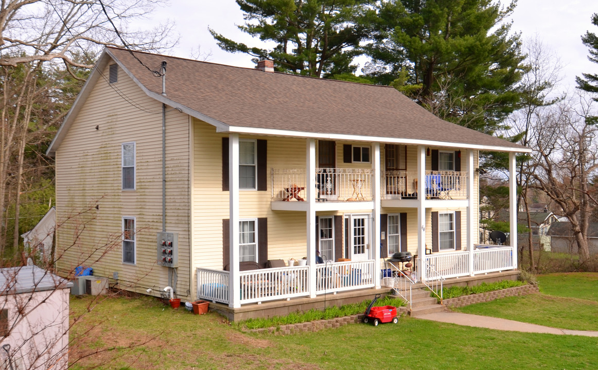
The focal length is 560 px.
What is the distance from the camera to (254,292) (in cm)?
1429

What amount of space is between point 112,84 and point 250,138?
16.9 feet

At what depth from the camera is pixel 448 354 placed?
42.4 ft

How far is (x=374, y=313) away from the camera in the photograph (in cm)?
1534

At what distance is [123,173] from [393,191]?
9578 mm

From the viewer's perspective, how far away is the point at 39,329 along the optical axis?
25.6 ft

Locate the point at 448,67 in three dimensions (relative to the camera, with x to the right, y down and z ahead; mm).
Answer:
(8964, -7082, 33625)

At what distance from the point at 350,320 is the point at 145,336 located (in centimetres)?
566

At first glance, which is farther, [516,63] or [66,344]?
[516,63]

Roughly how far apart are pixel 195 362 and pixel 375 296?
712 centimetres

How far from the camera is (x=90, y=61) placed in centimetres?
2775

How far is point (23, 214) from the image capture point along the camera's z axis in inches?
1061

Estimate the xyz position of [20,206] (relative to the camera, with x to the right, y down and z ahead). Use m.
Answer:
(-13.29, 1.02, 26.80)

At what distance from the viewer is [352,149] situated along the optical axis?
19.9 meters

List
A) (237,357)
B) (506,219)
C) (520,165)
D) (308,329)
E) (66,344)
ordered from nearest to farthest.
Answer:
(66,344) → (237,357) → (308,329) → (520,165) → (506,219)

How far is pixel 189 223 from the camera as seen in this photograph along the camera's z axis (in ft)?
50.4

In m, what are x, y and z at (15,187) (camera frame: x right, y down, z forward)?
(-13.86, 0.14, 27.39)

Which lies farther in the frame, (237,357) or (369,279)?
(369,279)

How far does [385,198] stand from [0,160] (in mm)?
15855

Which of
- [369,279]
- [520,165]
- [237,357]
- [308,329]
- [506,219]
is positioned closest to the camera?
[237,357]

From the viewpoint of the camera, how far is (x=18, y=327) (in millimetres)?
7781

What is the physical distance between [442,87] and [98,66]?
21.5 metres

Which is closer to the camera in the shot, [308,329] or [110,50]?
[308,329]
